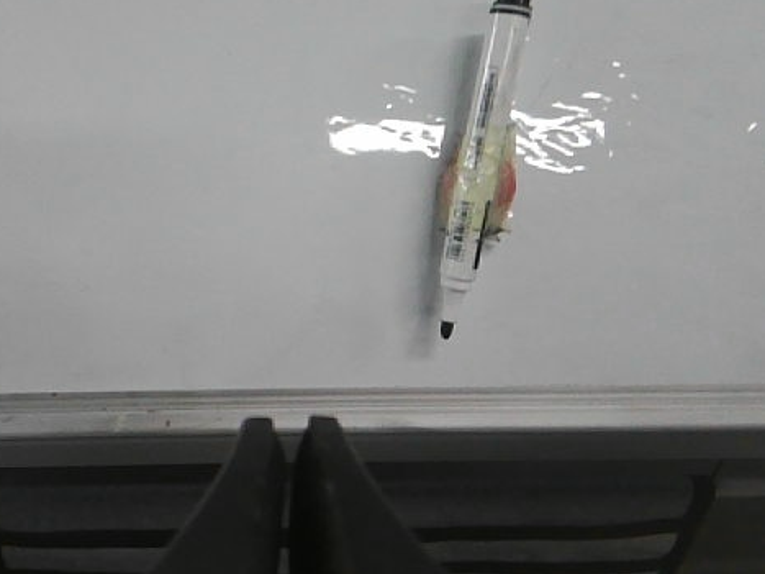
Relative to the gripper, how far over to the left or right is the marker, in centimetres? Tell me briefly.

7.5 cm to the right, roughly.

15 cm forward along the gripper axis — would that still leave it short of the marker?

yes

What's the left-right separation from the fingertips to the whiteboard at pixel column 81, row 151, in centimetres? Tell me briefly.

Just about 8.3 cm to the left.

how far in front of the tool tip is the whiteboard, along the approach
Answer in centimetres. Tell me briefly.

Around 23.0 cm to go.

